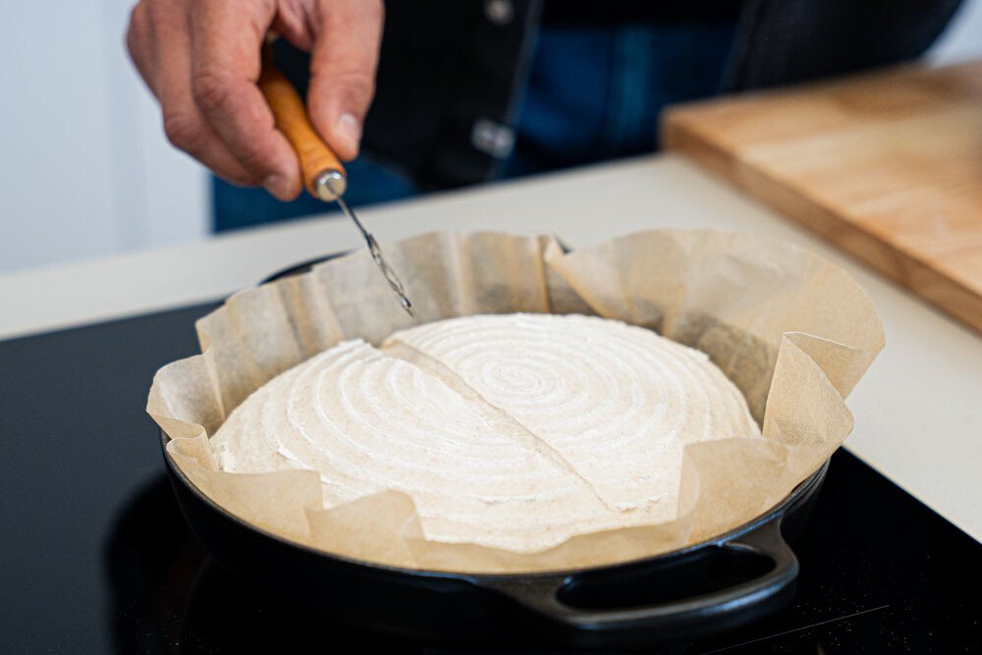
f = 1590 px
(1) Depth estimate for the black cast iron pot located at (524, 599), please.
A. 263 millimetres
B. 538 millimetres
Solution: B
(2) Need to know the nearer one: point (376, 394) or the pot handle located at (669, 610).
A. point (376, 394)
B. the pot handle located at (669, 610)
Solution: B
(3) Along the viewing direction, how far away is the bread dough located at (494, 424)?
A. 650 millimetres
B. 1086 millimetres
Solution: A
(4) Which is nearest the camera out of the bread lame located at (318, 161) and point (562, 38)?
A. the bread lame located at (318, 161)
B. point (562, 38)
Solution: A
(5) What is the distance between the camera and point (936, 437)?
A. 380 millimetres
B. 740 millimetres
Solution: B
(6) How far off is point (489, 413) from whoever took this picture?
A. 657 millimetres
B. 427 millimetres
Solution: A
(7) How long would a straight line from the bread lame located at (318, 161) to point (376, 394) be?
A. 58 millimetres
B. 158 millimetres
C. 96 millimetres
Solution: B
